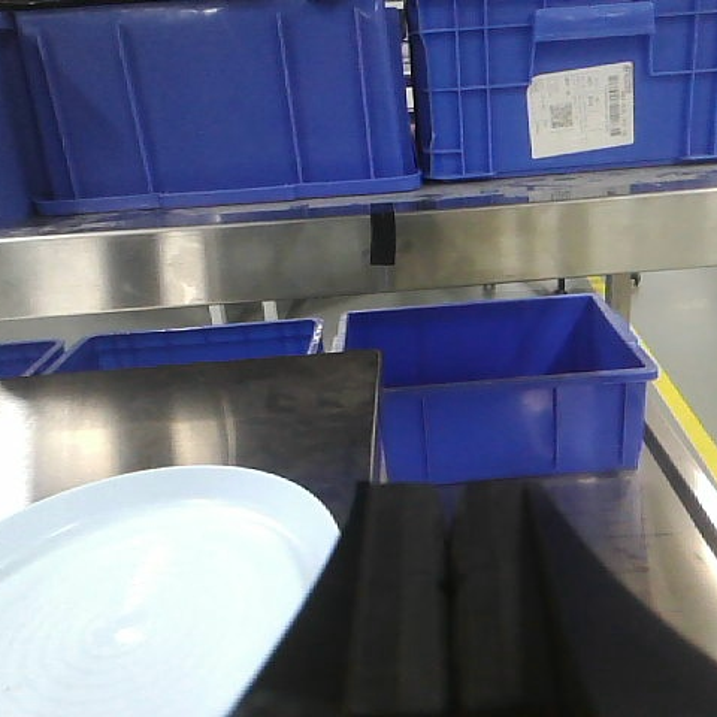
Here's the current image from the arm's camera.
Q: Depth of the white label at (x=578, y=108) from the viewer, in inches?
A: Estimated at 27.4 inches.
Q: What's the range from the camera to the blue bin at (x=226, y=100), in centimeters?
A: It's roughly 66.5 centimeters from the lens.
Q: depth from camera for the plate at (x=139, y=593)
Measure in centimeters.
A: I'd say 31.7 centimeters.
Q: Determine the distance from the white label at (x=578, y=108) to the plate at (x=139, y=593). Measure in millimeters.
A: They're about 556 millimeters apart.
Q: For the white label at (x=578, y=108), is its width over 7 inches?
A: No.
